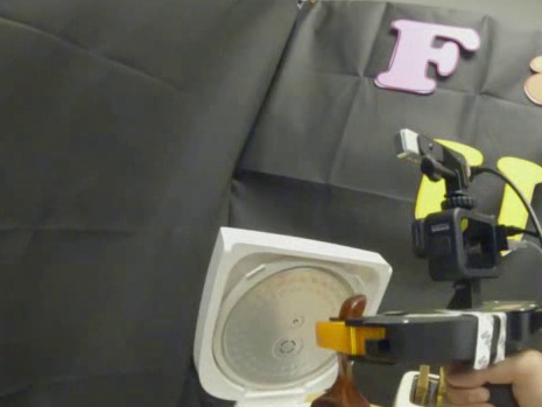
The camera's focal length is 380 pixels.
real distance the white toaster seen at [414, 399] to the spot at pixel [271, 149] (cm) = 87
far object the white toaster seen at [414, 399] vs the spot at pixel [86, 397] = spot at pixel [86, 397]
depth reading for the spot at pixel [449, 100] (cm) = 100
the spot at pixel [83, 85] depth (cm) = 66
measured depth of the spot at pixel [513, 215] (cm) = 85
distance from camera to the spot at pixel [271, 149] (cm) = 114
